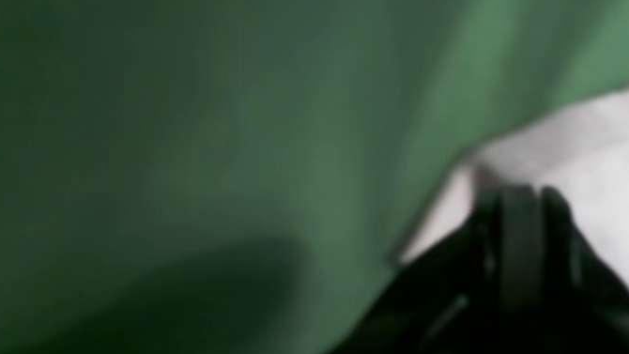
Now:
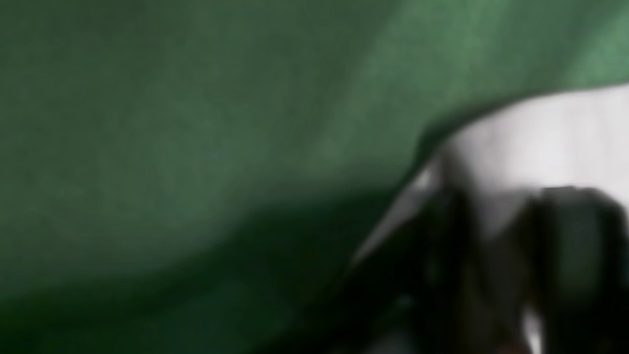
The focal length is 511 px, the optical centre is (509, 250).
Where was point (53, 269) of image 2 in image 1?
[266, 222]
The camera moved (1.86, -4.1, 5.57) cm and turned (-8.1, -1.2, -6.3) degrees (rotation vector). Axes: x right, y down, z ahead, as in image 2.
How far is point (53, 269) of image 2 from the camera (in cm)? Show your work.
Match in image 1: (266, 222)
Lens distortion: small
Without the rotation = (266, 222) rotated by (8.1, 1.2, 6.3) degrees = (282, 123)
Shift in x = 282 − 53 = 229 px
Pixels from centre = 282 − 509 = -227 px
Depth = (focal length × move right − pixels from centre × move ahead) / shift = (511 × 1.86 − (-227) × 5.57) / 229 = (950.46 − (-1264.39)) / 229 = 2214.85 / 229 = 9.7 cm
